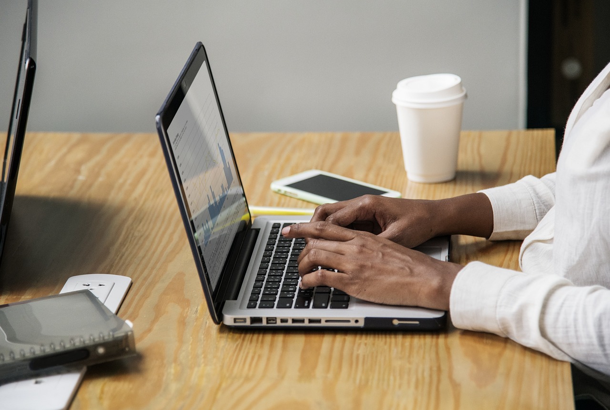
Prompt: What's the depth to the laptop keyboard, in millimeters?
Response: 894 mm

Prompt: For this image, determine the depth of the white cup lid. In millimeters, please.
Response: 1095 mm

Prompt: What's the as-the-crow-flies distance from pixel (279, 315) to the laptop keyboard @ (288, 279), in millimeters?
Response: 58 mm

Prompt: How far off is the smartphone @ (327, 187) from whoever took this picture, in millimeters?
Response: 1120 mm

